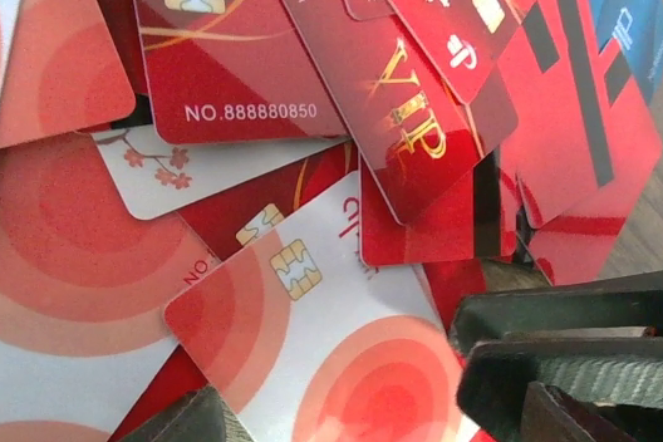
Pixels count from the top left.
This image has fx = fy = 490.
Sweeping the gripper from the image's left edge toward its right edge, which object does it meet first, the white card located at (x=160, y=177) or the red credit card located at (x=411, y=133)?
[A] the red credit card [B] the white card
[B] the white card
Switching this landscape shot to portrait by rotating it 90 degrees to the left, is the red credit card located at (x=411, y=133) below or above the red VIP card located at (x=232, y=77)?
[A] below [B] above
[B] above
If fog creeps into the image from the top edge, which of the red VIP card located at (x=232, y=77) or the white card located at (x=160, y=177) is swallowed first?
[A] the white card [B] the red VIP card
[B] the red VIP card
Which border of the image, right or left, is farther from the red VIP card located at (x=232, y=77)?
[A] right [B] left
[A] right
